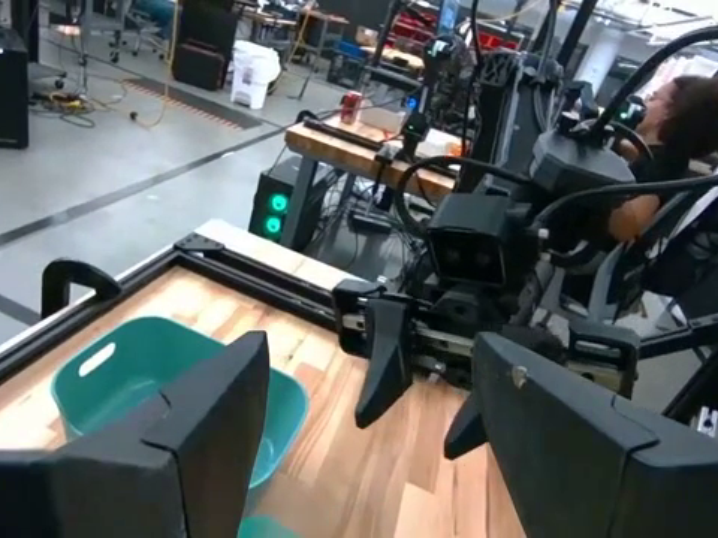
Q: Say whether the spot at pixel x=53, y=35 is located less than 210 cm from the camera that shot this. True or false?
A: False.
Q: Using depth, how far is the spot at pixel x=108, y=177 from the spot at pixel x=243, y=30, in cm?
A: Approximately 322.2 cm.
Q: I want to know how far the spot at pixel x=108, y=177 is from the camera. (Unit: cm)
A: Approximately 293.5 cm.
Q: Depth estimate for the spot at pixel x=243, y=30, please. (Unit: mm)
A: Approximately 5364 mm.
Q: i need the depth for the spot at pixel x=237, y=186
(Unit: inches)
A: Approximately 134.2 in.
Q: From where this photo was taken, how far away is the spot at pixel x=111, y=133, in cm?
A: Approximately 356.0 cm.
